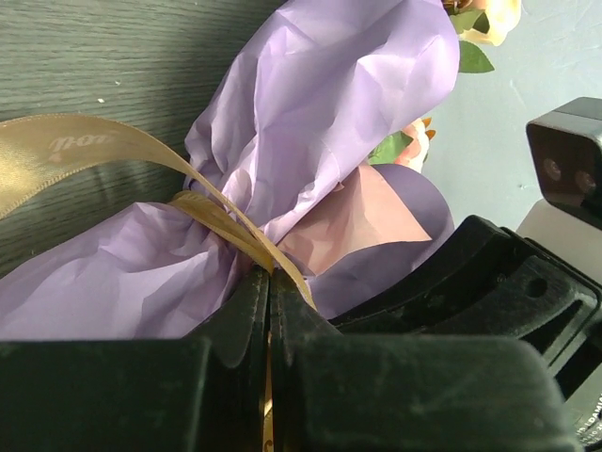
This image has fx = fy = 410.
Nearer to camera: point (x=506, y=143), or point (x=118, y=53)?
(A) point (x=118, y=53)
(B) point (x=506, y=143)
A
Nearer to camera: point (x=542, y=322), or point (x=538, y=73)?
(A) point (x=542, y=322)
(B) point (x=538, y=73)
A
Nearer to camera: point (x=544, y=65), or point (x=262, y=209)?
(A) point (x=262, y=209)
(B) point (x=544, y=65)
A
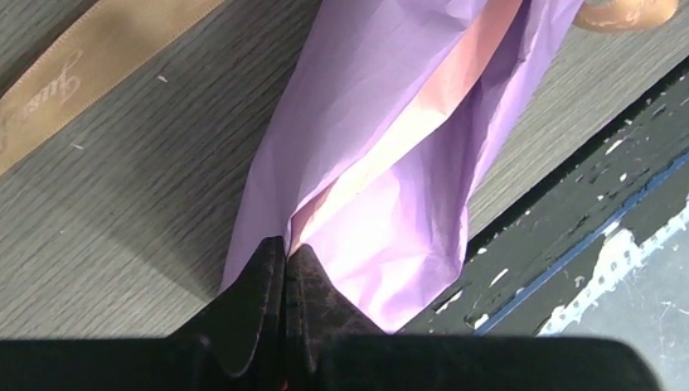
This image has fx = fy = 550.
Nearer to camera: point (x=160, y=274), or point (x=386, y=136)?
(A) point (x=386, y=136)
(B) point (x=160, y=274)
A
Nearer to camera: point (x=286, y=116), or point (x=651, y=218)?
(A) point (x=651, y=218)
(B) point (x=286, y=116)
B
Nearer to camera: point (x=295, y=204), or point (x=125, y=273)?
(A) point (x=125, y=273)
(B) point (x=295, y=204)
B
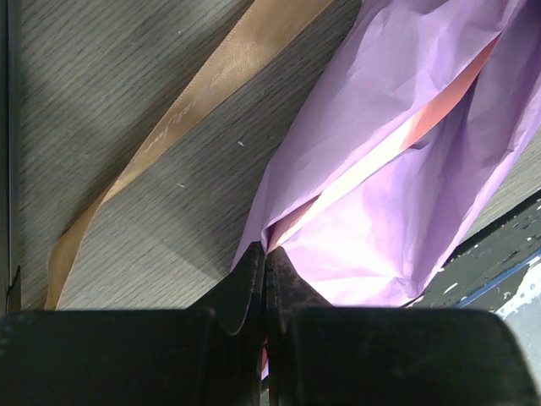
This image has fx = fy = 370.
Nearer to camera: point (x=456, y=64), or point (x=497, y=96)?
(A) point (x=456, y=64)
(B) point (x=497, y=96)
A
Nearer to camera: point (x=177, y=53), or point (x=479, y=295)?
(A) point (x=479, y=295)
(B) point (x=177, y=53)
B
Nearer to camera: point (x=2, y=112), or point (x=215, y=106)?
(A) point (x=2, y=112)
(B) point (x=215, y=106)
A
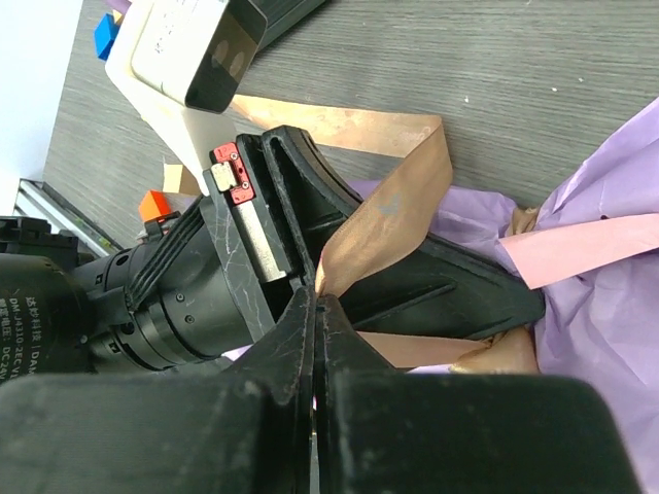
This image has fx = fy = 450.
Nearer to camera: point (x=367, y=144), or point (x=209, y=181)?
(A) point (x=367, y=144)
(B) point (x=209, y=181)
B
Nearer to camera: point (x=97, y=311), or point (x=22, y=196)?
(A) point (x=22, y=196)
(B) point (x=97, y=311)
B
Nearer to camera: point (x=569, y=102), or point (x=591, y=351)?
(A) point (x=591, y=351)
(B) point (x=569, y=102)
A
